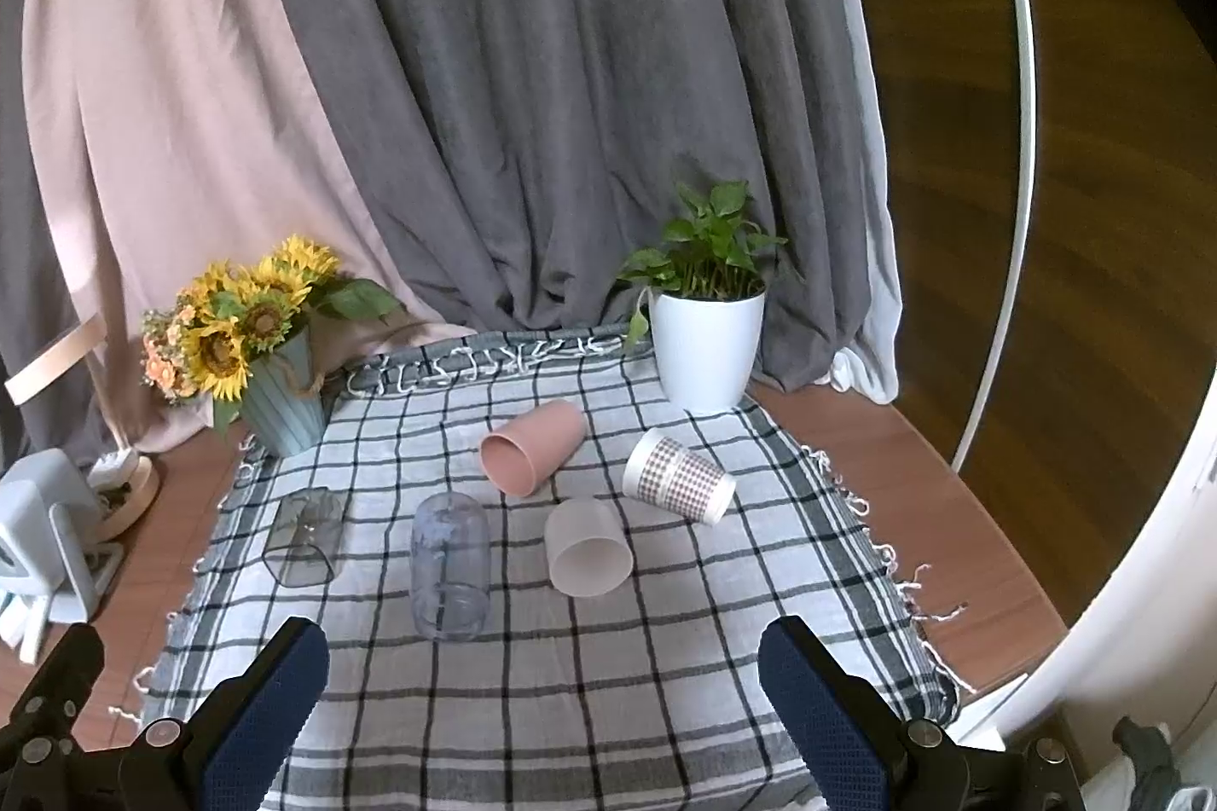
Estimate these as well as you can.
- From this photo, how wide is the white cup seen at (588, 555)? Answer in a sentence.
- The real width of the white cup seen at (588, 555) is roughly 6.3cm.
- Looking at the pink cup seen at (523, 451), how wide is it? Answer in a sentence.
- The pink cup seen at (523, 451) is roughly 6.6cm across.
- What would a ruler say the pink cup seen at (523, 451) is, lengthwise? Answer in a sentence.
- Judging from the image, the pink cup seen at (523, 451) is about 11.9cm long.
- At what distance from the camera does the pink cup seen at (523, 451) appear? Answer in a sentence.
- Along the camera's viewing axis, the pink cup seen at (523, 451) is 50.2cm out.
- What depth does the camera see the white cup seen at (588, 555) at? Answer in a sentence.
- The white cup seen at (588, 555) lies at roughly 41.3cm from the camera.
